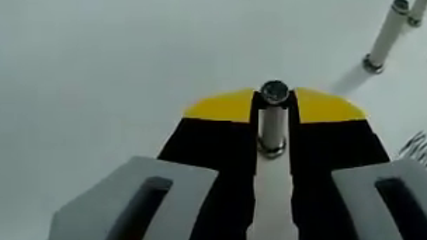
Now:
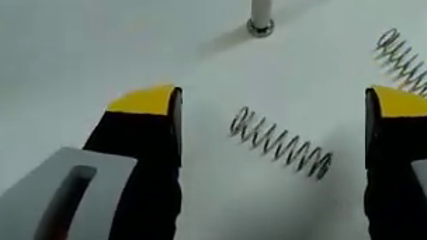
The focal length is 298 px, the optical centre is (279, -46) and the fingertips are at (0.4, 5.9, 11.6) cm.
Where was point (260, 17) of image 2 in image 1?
[272, 139]
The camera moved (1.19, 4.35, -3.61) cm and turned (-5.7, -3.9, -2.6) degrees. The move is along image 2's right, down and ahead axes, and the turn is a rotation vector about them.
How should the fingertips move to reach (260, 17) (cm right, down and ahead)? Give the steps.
In image 1: (272, 139)
Lens distortion: too large to triangulate
Estimated depth ≈ 17.2 cm
Right of the camera = (x - centre x) * depth / focal length = (260 - 279) * 17.2 / 298 = -1.1 cm
Down from the camera = (y - centre y) * depth / focal length = (17 - (-46)) * 17.2 / 298 = 3.6 cm
Offset = (right, down, depth) - fingertips = (-1.1, 3.6, 17.2) - (0.4, 5.9, 11.6) = (-1.5, -2.3, 5.6) cm
Would closing now pinch that exact spot? no
